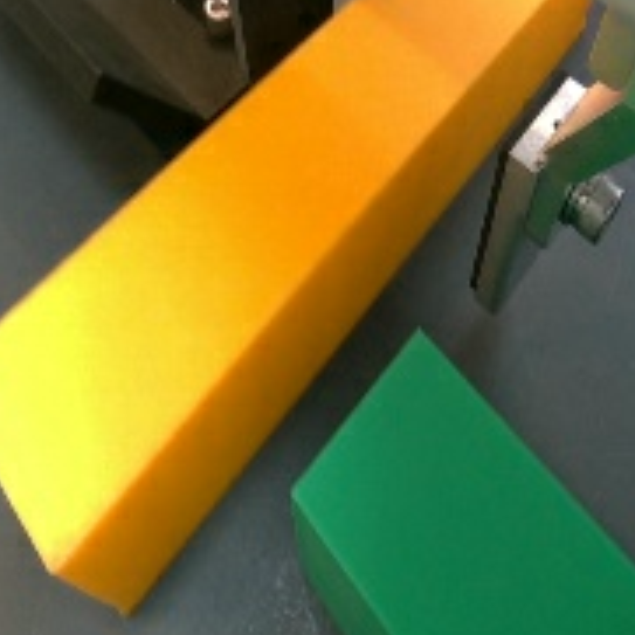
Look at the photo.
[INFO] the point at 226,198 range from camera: 5 inches
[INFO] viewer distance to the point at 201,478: 5 inches
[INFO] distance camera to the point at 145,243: 4 inches
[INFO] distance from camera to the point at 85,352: 4 inches
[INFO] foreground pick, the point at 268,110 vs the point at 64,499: The point at 64,499
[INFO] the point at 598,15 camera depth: 7 inches
